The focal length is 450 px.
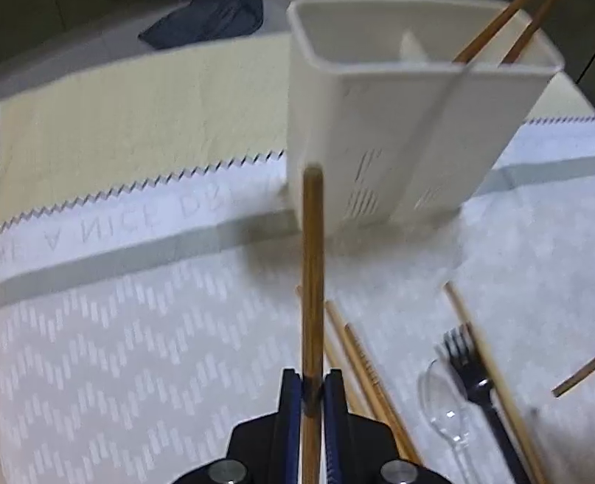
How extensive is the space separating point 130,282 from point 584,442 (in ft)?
1.147

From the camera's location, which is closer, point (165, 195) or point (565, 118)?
point (165, 195)

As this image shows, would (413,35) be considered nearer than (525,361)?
Yes

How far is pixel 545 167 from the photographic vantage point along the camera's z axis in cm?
37.6

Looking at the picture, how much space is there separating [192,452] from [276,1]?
179.8 cm

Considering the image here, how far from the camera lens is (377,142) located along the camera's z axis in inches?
9.33

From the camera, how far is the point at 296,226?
0.328 m

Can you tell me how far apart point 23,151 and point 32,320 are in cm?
16.7

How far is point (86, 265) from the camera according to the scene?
305mm

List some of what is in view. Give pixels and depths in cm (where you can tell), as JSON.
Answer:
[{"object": "white utensil holder", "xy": [411, 122], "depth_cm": 22.5}, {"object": "clear plastic spoon", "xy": [451, 413]}, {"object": "black fork", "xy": [470, 365], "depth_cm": 28.3}, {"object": "wooden chopstick", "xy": [312, 277]}, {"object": "dark cloth", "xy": [204, 18], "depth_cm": 156.2}, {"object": "white patterned cloth", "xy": [138, 350], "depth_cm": 27.9}]

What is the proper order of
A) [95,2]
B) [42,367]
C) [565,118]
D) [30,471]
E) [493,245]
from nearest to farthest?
[30,471] → [42,367] → [493,245] → [565,118] → [95,2]

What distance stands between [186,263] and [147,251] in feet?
0.102

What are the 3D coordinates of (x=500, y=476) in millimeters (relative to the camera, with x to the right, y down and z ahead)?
(135, 154, 249)

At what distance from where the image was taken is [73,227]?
0.319m

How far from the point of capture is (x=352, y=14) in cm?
22.1

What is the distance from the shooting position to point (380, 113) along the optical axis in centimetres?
21.4

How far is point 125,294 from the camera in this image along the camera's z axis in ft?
0.972

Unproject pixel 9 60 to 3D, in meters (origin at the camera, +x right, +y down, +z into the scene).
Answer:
(-1.078, -0.700, 1.353)
